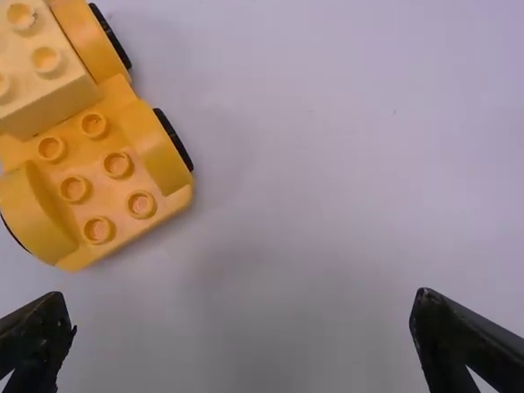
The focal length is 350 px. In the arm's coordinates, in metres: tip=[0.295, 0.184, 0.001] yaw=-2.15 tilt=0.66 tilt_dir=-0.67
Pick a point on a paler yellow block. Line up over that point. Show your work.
Paler yellow block: pixel (23, 63)
Where the gripper would land: (234, 294)
Gap right in the image ≈ -0.065 m
Gap up in the image ≈ 0.071 m
Image right, in the arm's axes = (cos(yaw), sin(yaw)) = (cos(-2.15), sin(-2.15)) = (-0.547, -0.837)
Image up, in the arm's axes = (-sin(yaw), cos(yaw)) = (0.837, -0.547)
Move = gap right × image right + gap up × image up = -0.065 × (-0.547, -0.837) + 0.071 × (0.837, -0.547) = (0.095, 0.016) m
Goal = tip + move = (0.295, 0.184) + (0.095, 0.016) = (0.390, 0.200) m
Length of the move = √(0.095² + 0.016²) = 0.096 m
Lined up before moving (within 0.02 m)? 0.096 ≥ 0.02, so no
